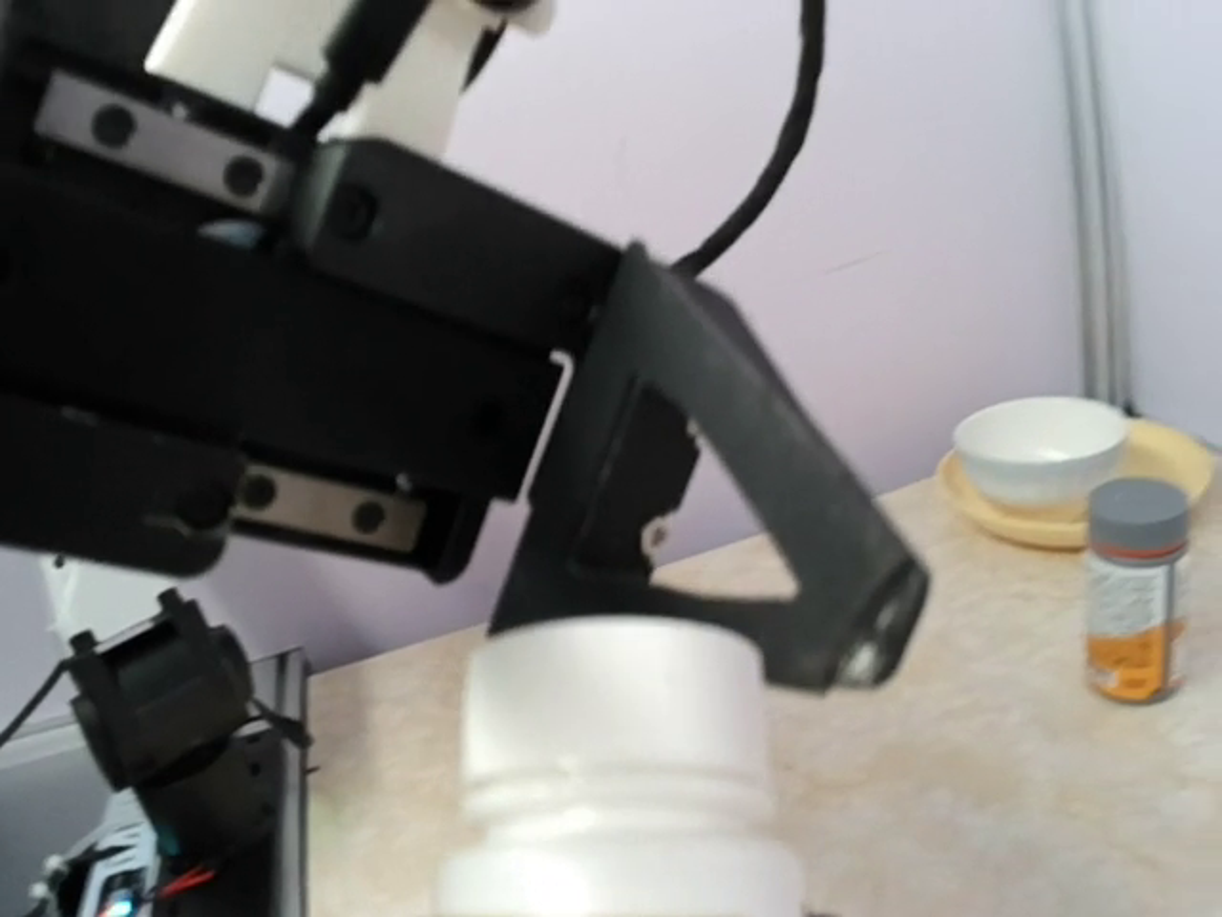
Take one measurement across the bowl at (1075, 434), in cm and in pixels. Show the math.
True size ≈ 11.1 cm
Opposite edges: (957, 452), (1123, 452)
Size in the image = 1123 − 957 = 166 px
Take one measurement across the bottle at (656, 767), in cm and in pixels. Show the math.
True size ≈ 2.6 cm
Opposite edges: (463, 767), (768, 767)
Size in the image = 768 − 463 = 305 px
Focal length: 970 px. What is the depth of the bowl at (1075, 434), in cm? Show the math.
Distance = focal length × true size / size in the image = 970 × 11.1 / 166 = 64.9 cm
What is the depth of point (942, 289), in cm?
78.5
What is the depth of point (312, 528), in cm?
15.5
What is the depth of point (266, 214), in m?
0.136
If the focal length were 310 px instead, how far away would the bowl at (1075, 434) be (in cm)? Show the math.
Distance = focal length × true size / size in the image = 310 × 11.1 / 166 = 20.7 cm
